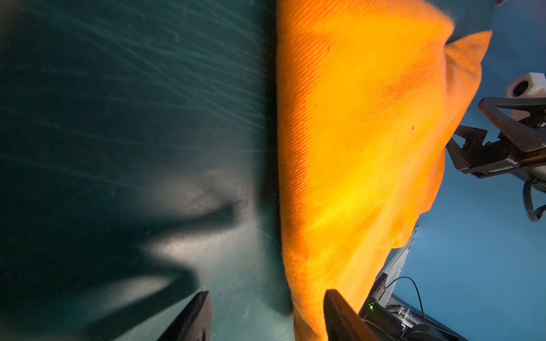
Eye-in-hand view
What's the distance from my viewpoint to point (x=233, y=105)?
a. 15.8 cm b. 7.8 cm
b. 7.8 cm
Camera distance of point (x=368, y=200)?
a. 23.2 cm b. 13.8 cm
b. 13.8 cm
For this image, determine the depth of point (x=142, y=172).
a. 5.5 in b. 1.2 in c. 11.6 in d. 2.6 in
d. 2.6 in
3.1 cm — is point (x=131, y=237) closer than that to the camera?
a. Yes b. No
b. No
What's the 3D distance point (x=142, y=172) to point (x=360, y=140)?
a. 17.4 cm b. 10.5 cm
b. 10.5 cm
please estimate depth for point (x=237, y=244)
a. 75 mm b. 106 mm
b. 106 mm
